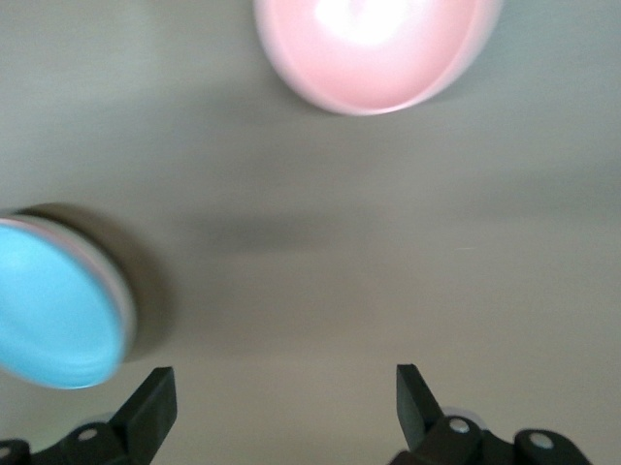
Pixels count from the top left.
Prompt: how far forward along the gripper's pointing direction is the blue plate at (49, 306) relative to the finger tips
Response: 9.0 in

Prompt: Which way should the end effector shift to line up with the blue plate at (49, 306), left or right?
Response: left

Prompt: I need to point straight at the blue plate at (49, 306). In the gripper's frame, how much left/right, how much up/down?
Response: 10.5 in to the left, 1.7 in down

